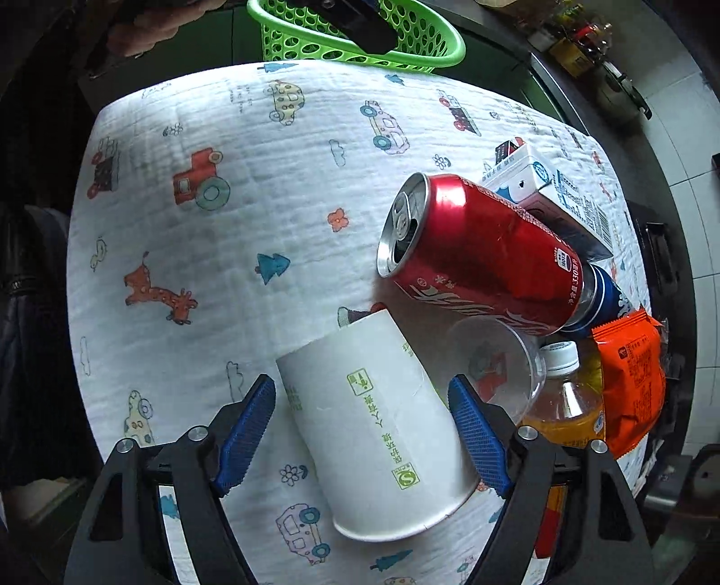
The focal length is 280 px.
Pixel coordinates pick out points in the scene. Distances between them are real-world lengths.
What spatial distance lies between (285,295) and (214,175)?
0.276 feet

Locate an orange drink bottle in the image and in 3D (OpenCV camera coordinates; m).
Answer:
[563,396], at (0.133, 0.059, 0.137)

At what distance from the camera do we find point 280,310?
0.137m

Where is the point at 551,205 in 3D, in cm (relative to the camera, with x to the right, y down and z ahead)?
(11.0, -5.8, 12.3)

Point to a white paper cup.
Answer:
(374,423)

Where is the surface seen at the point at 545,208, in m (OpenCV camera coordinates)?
(0.107, -0.057, 0.126)

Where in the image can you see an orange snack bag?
(630, 374)

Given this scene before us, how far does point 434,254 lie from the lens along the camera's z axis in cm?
10.5

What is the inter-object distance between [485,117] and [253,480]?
34.6 cm

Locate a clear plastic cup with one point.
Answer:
(495,360)

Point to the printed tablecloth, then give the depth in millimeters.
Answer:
(225, 234), 132 millimeters

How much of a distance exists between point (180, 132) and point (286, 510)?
24.2 centimetres

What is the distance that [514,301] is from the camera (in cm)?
11.5

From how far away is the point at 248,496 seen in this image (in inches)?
4.65

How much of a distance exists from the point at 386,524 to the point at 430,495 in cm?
1.9

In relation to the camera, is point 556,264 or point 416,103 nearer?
point 556,264

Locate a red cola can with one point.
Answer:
(482, 252)

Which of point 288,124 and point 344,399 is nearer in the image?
point 344,399

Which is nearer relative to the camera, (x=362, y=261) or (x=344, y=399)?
(x=344, y=399)

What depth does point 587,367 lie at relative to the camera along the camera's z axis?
136 mm

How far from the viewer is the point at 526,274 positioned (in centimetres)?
11.0

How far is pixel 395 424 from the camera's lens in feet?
0.284

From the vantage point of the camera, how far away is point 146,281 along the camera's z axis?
11.6 centimetres
